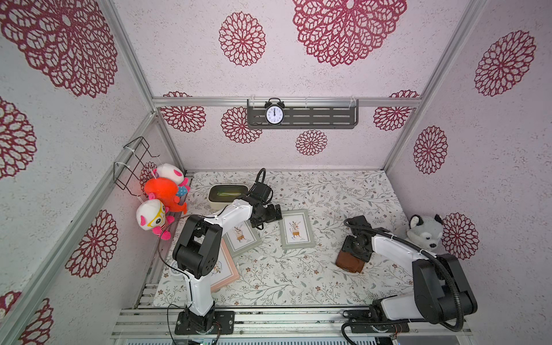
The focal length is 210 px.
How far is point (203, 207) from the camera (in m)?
1.082
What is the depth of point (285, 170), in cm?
126.1
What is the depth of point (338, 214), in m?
1.060
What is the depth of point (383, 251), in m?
0.607
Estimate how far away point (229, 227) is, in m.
0.602
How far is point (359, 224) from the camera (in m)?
0.746
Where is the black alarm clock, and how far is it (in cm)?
(274, 113), 91.2 cm
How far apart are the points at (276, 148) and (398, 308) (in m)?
0.870
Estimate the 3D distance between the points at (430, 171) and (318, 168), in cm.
54.4
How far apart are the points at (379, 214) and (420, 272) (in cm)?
63.2
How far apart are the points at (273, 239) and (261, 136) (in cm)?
52.5
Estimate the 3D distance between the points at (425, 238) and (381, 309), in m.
0.315
